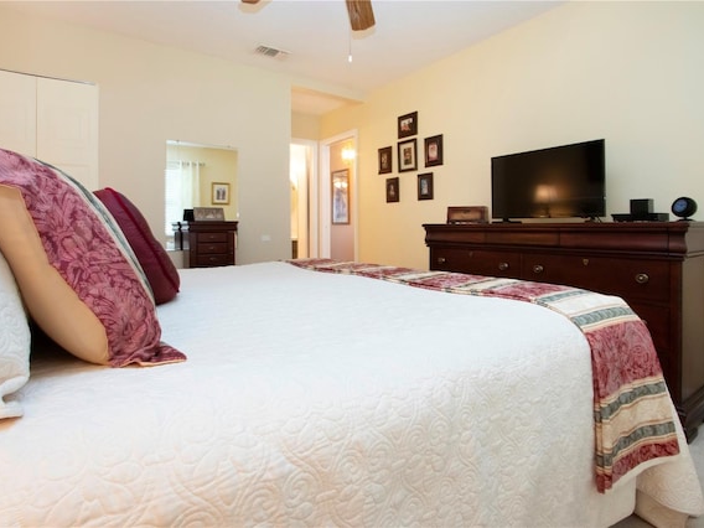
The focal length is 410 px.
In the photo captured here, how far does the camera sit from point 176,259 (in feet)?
13.9

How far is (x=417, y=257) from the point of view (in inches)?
184

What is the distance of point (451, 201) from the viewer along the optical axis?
4.27 meters

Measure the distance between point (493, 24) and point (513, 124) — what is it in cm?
87

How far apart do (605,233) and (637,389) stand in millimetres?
1433

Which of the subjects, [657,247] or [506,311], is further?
[657,247]

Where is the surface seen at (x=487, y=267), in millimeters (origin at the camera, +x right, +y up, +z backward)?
(1037, -24, -3127)

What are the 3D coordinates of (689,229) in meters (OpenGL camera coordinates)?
(1.71, 0.17, -2.07)

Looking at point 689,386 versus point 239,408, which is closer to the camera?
point 239,408

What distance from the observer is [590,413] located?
1.09 meters

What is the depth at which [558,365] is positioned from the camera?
40.7 inches

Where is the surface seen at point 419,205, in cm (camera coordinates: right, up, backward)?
(77, 67, -467)

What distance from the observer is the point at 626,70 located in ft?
9.36

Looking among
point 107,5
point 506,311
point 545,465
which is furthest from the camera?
point 107,5

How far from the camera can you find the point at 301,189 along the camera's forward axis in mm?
6684

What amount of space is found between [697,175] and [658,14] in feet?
3.62

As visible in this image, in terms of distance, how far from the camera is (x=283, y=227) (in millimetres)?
4871

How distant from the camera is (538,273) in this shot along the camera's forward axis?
2.77 metres

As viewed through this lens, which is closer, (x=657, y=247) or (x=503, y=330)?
(x=503, y=330)

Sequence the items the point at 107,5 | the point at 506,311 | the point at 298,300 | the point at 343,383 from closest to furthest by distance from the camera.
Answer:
the point at 343,383 < the point at 506,311 < the point at 298,300 < the point at 107,5

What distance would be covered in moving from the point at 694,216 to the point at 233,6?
3.66 meters

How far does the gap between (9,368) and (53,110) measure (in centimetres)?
398

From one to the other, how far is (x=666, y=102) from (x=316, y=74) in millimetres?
3462
